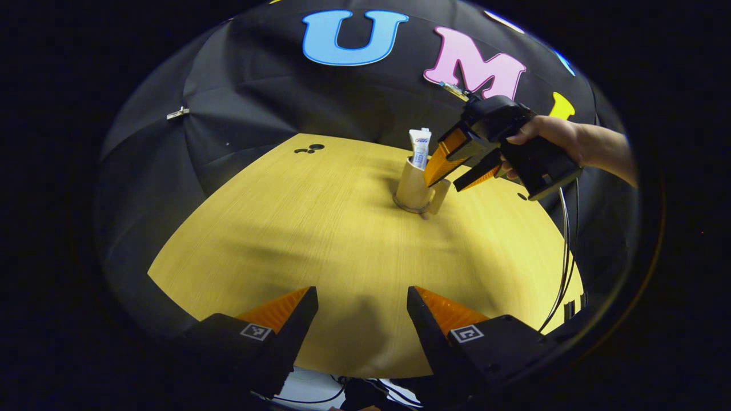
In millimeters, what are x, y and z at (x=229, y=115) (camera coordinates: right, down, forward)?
(-494, -392, 440)

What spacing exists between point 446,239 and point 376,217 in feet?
0.483

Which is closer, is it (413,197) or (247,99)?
(413,197)

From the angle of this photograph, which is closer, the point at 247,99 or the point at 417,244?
the point at 417,244

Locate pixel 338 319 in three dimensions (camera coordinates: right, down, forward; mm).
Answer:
(-33, 156, 189)

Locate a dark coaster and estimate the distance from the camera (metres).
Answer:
(406, 209), 0.376 metres

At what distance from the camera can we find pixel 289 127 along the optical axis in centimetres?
59.9

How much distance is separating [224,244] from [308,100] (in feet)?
1.874

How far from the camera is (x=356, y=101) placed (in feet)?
1.688

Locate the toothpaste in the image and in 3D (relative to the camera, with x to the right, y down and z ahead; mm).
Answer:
[421,147], at (108, -137, 321)

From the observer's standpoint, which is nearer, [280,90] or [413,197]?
[413,197]

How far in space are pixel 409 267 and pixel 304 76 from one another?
68.0cm

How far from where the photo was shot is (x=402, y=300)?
0.223 m

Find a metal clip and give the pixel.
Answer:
(177, 113)

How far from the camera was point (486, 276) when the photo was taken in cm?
26.2

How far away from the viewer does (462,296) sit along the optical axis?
0.757 feet

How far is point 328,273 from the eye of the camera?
24.3 centimetres

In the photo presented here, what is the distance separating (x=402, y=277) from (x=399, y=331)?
95mm

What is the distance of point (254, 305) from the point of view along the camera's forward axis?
0.585ft

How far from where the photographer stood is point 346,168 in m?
0.483
